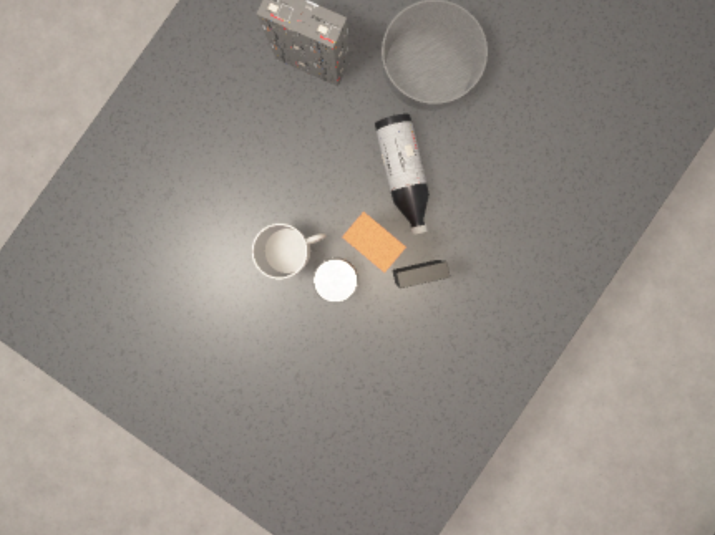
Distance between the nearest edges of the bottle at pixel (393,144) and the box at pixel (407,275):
0.056 m
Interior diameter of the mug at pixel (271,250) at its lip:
0.090 m
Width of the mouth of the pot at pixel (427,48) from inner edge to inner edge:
0.181 m
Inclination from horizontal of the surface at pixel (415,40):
0°
